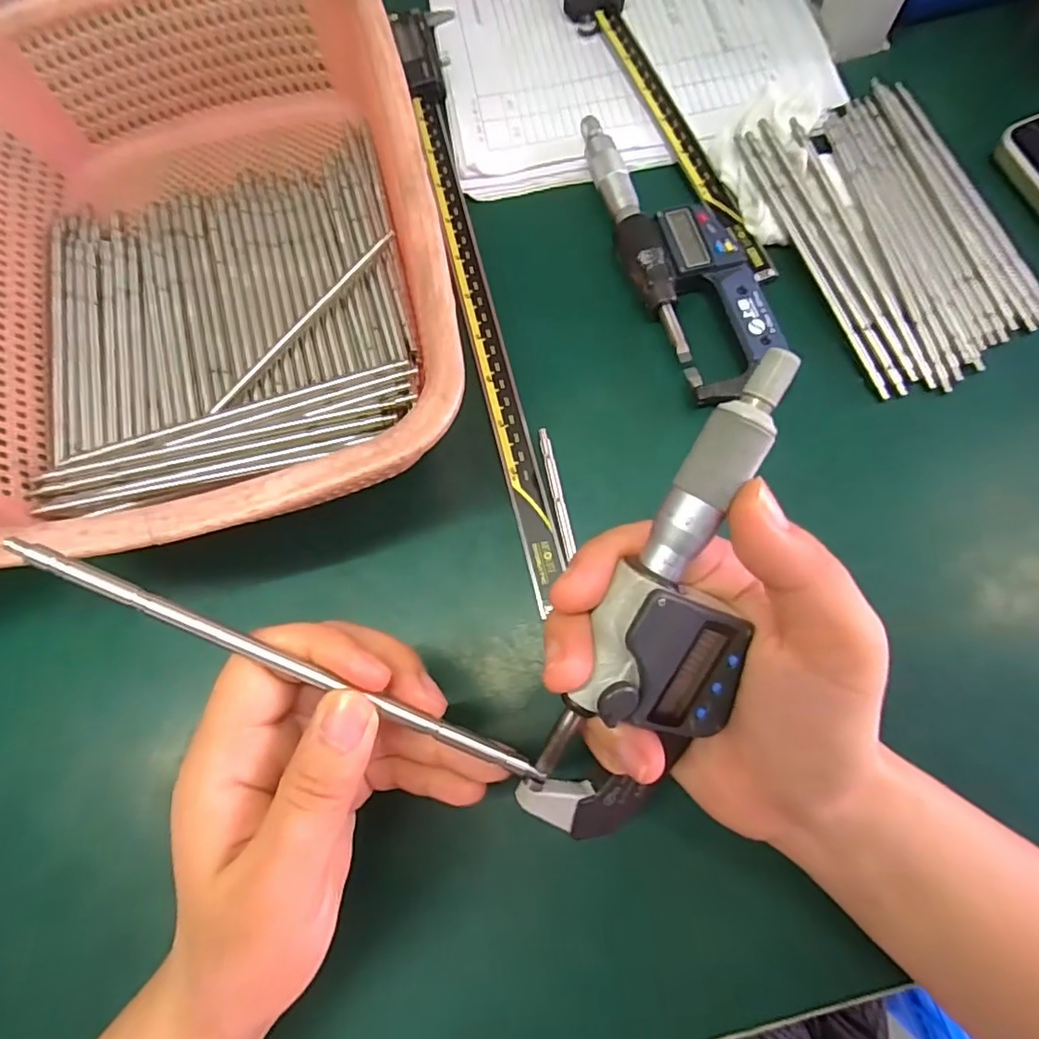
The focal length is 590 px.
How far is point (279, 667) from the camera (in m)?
0.170
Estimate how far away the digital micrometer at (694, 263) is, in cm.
30.5
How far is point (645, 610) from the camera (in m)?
0.158
